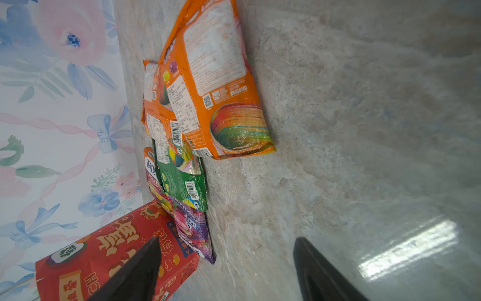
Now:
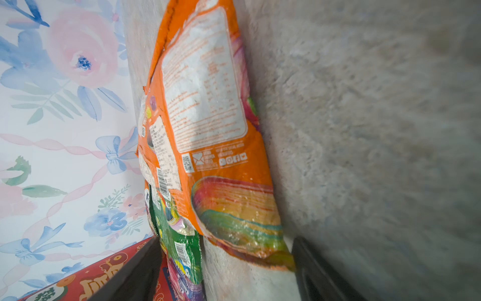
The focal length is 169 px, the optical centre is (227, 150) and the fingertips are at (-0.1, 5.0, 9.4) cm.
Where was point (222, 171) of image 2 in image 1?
[232, 99]
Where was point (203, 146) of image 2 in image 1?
[219, 86]
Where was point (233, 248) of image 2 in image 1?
[239, 152]
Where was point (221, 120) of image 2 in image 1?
[231, 67]
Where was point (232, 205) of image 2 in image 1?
[239, 119]
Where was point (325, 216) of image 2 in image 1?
[287, 115]
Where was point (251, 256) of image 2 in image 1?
[251, 151]
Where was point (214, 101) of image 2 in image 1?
[226, 56]
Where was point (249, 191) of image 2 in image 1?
[249, 108]
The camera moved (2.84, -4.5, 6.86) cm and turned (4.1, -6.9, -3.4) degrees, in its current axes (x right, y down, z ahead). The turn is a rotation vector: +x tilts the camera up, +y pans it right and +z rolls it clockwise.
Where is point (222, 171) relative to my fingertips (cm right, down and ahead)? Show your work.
Match in image 1: (232, 99)
Lens distortion: small, but non-square pixels can throw off triangulation
Depth ≈ 9.6 cm
Right of the camera = (x - centre x) × depth / focal length = (222 - 227) × 9.6 / 169 = -0.3 cm
Down from the camera = (y - centre y) × depth / focal length = (171 - 150) × 9.6 / 169 = 1.2 cm
Offset = (right, down, depth) - fingertips = (-0.3, 1.2, 9.6) - (-0.1, 5.0, 9.4) = (-0.2, -3.8, 0.2) cm
Between the fingers? no
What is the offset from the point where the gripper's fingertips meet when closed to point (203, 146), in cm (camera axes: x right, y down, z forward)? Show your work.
Match in image 1: (219, 86)
Lens distortion: small, but non-square pixels can throw off triangulation
Depth ≈ 9.8 cm
Right of the camera = (x - centre x) × depth / focal length = (203 - 227) × 9.8 / 169 = -1.4 cm
Down from the camera = (y - centre y) × depth / focal length = (146 - 150) × 9.8 / 169 = -0.2 cm
Offset = (right, down, depth) - fingertips = (-1.4, -0.2, 9.8) - (-0.1, 5.0, 9.4) = (-1.3, -5.2, 0.4) cm
Between the fingers? no
